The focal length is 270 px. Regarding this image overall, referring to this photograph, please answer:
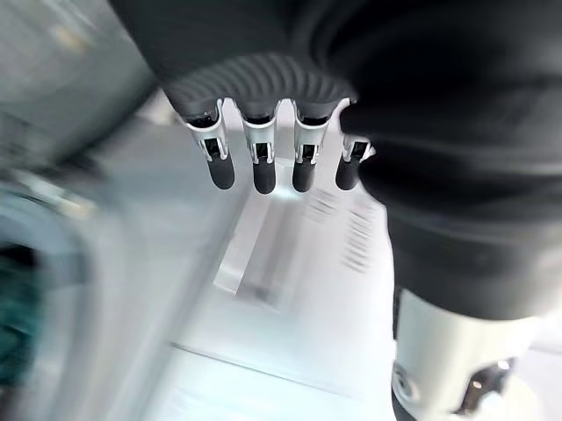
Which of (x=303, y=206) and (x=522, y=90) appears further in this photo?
(x=303, y=206)

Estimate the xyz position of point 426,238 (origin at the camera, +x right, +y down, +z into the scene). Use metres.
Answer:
(0.033, 0.003, 0.066)

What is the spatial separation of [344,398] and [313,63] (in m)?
0.21

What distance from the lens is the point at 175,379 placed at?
7.77 inches

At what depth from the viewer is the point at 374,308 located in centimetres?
21.8

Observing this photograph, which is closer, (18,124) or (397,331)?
(397,331)

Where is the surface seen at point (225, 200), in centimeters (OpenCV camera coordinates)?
(-5.8, -2.5, 25.6)

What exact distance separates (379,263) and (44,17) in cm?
36.1

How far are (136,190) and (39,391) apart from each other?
189 mm

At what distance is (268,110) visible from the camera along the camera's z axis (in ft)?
0.39

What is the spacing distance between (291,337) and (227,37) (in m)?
0.20

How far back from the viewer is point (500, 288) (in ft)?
0.20

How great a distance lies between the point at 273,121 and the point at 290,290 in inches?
5.32

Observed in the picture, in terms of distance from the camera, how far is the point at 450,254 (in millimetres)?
64

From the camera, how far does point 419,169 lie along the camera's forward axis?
6.1cm

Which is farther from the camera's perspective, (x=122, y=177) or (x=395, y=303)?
(x=122, y=177)

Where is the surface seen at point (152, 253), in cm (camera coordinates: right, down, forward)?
(-11.7, 2.3, 23.9)

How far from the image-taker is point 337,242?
0.789 feet

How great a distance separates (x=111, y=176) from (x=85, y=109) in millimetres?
66

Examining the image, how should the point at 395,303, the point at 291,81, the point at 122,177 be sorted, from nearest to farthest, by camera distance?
1. the point at 291,81
2. the point at 395,303
3. the point at 122,177

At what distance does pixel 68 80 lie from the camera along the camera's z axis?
9.20 inches

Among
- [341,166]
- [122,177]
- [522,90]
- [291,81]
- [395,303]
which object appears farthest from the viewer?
[122,177]

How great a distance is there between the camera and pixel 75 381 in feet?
0.69
